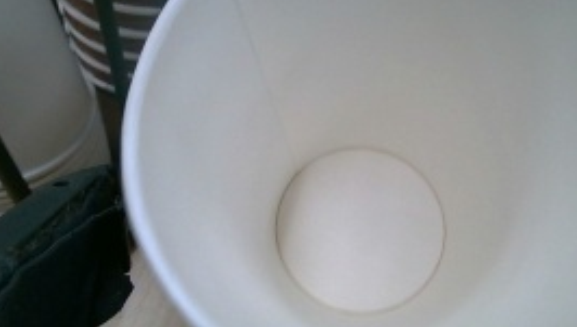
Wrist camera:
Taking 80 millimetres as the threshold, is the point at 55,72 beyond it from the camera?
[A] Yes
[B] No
A

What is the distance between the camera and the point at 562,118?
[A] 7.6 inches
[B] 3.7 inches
B

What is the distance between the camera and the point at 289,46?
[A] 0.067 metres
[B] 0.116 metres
B

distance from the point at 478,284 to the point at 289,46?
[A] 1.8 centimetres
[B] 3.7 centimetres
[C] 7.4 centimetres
C

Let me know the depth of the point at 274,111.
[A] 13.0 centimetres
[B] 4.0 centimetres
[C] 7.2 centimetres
A

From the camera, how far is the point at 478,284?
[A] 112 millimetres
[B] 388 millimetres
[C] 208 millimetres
A

